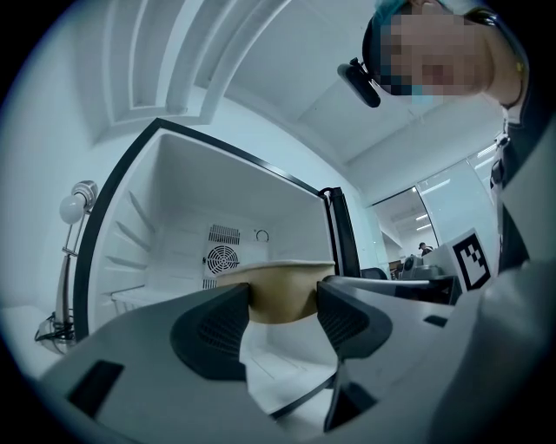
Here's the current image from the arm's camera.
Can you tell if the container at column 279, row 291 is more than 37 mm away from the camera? Yep.
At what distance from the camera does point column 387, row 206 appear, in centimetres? Approximately 213.2 cm.
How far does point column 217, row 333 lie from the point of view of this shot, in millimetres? Approximately 51 mm.
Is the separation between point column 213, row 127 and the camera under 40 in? Yep.
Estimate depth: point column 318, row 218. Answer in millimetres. Approximately 330 mm.
